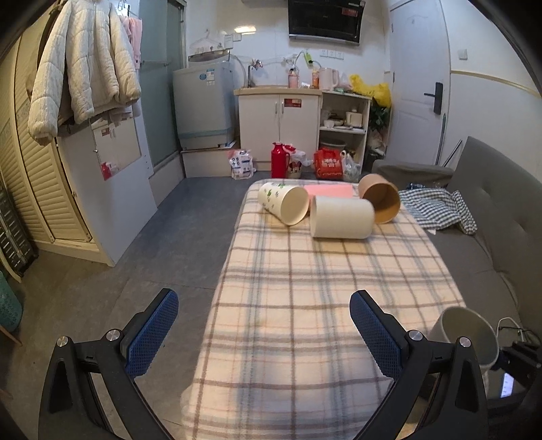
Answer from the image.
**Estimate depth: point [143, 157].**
Roughly 1.228 metres

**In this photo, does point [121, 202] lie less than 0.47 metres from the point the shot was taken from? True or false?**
False

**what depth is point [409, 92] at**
Roughly 1.157 metres

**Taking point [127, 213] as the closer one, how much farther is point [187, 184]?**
Roughly 0.702 metres

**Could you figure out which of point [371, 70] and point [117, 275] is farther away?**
Point [371, 70]

